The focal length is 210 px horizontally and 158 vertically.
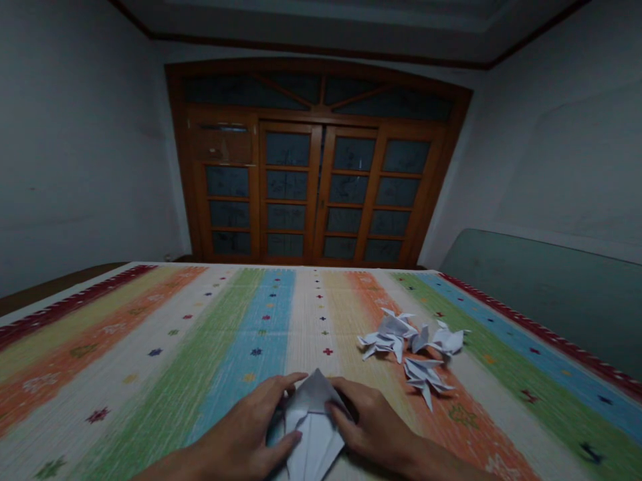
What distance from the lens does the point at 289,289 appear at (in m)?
0.702

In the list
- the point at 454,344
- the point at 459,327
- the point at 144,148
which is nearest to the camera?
the point at 454,344

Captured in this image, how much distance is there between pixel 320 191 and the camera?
2.142 m

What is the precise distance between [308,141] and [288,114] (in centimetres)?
30.3

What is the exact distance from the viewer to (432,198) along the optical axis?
2244mm

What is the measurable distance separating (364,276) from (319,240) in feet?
5.084

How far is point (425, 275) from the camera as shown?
3.098 feet

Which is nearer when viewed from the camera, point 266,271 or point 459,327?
point 459,327

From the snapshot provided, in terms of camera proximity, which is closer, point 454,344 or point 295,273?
point 454,344

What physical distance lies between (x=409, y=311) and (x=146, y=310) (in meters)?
0.737

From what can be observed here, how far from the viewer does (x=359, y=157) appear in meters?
2.082

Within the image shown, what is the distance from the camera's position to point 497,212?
1641 mm

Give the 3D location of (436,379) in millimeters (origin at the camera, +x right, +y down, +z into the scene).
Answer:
(206, 332, 374)

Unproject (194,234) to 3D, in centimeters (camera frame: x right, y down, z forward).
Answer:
(-144.9, -8.5, 234.1)

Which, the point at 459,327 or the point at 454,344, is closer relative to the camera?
the point at 454,344

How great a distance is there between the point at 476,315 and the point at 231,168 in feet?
7.383

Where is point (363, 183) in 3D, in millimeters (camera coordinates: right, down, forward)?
(439, -786, 2176)

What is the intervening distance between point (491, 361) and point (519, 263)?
56.95 inches

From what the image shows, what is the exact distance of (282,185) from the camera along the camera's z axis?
2.109 m

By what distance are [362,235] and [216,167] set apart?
1752 millimetres

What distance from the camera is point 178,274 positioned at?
2.546 ft

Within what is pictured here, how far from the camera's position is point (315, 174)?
2.050m

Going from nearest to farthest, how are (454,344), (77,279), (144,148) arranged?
(454,344) → (77,279) → (144,148)
